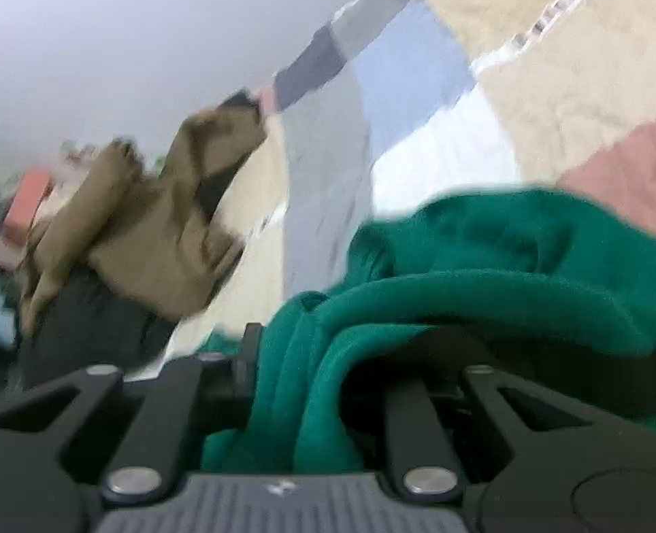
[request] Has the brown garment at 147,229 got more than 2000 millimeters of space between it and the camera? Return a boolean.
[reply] false
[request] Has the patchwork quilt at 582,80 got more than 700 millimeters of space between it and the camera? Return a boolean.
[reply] false
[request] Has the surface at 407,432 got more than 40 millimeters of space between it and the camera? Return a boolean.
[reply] true
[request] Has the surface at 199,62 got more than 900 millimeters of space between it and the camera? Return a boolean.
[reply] true
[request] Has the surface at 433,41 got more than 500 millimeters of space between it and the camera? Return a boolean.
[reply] true
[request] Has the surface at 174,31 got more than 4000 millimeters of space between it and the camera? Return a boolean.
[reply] false
